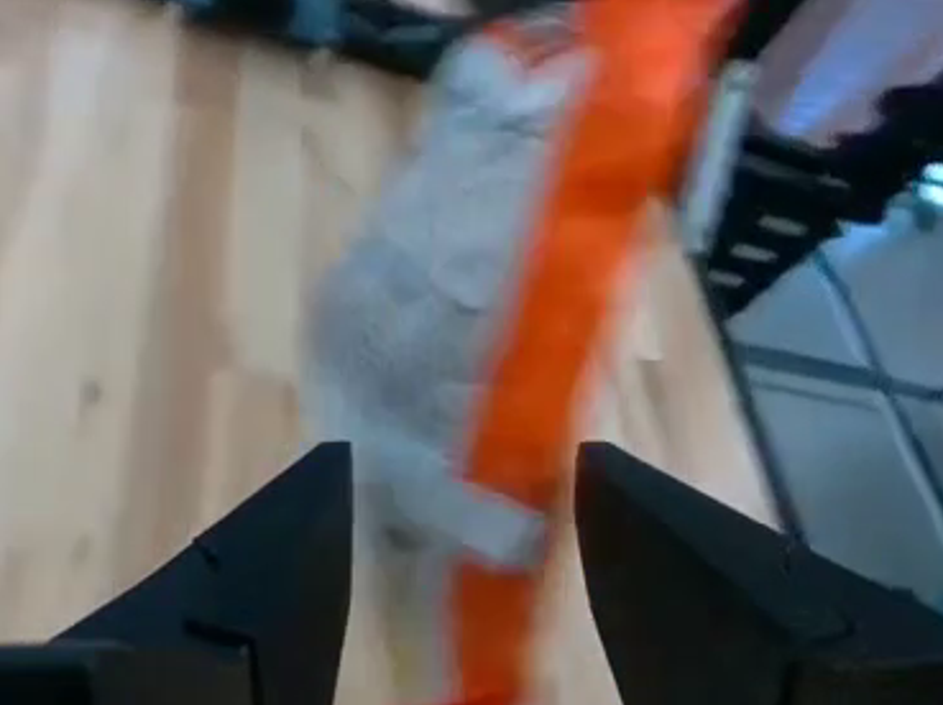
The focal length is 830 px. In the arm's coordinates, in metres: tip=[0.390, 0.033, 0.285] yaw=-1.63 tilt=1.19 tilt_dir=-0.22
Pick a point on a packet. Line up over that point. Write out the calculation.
Packet: at (522, 356)
Spot straight below the gripper: (464, 482)
Gap right in the picture ≈ 0.001 m
Gap up in the picture ≈ 0.009 m
Picture right, in the arm's axes = (cos(yaw), sin(yaw)) = (cos(-1.63), sin(-1.63)) = (-0.059, -0.998)
Picture up, in the arm's axes = (-sin(yaw), cos(yaw)) = (0.998, -0.059)
Move = gap right · picture right + gap up · picture up = 0.001 · (-0.059, -0.998) + 0.009 · (0.998, -0.059) = (0.009, -0.002) m
Target = tip + move = (0.390, 0.033) + (0.009, -0.002) = (0.399, 0.031) m
Length of the move = √(0.009² + (-0.002)²) = 0.009 m
Lined up before the move (within 0.02 m)? 0.009 < 0.02, so yes
